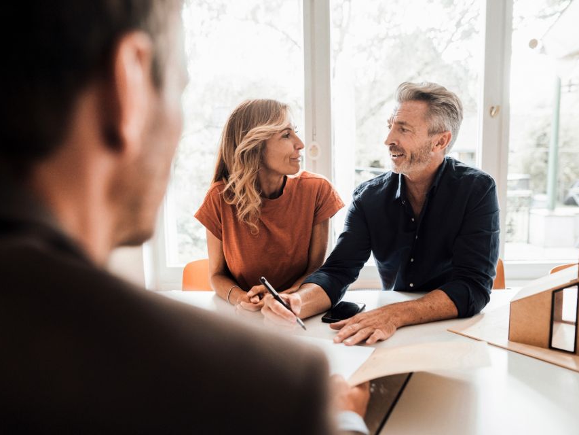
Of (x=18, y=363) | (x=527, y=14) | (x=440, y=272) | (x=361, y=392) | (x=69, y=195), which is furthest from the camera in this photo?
(x=527, y=14)

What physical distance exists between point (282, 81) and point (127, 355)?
265cm

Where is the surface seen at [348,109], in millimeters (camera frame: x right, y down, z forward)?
(344, -626, 2748)

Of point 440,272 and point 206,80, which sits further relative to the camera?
point 206,80

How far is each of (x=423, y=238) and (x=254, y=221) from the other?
25.4 inches

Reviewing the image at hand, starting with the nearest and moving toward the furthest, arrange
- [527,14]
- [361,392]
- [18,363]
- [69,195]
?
[18,363], [69,195], [361,392], [527,14]

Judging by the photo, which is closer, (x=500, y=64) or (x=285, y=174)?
(x=285, y=174)

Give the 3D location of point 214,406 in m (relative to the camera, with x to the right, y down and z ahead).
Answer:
(-0.04, 0.09, 0.22)

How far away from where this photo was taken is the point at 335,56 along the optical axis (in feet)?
8.84

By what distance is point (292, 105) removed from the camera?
275cm

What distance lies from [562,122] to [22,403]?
3.15 m

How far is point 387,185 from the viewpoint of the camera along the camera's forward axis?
6.20 ft

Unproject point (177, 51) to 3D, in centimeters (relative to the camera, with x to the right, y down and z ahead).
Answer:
(-7, -10, 28)

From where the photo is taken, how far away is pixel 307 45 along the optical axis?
2.65 m

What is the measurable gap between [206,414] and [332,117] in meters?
2.62

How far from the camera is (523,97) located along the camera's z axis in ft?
8.90

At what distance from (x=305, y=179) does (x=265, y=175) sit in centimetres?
18

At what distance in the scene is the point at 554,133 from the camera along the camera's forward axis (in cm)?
278

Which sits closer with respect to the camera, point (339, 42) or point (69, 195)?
point (69, 195)

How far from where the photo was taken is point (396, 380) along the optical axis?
3.09 ft

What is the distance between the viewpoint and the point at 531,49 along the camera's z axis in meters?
2.66

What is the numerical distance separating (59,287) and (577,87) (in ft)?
10.4

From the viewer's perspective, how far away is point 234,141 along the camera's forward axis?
187cm
